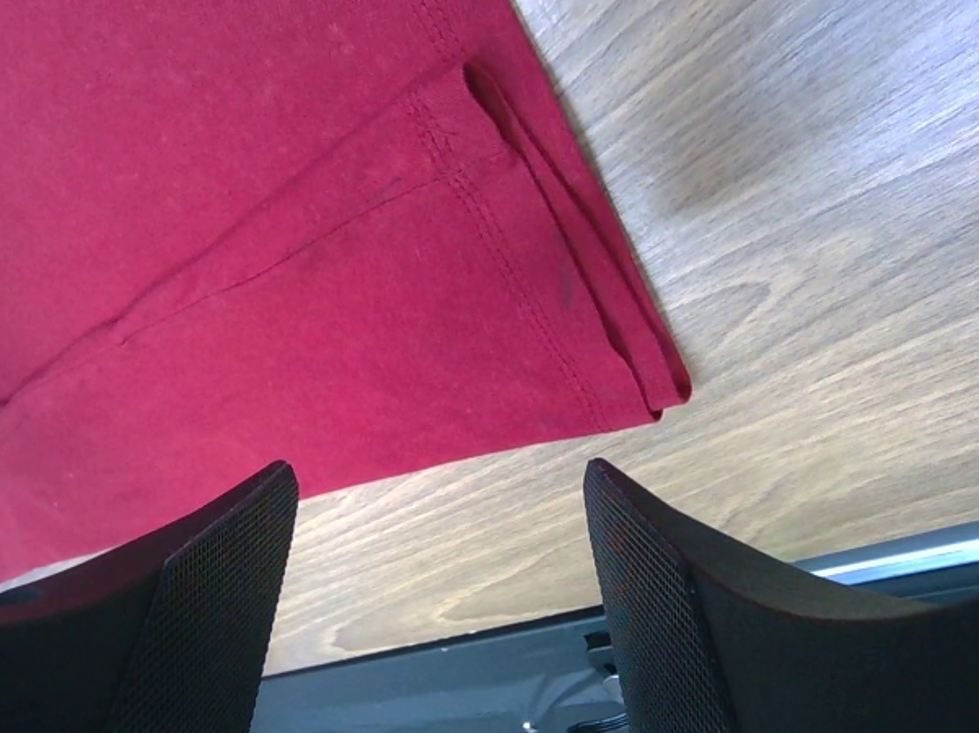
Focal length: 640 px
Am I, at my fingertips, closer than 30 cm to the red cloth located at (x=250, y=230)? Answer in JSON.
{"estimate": true}
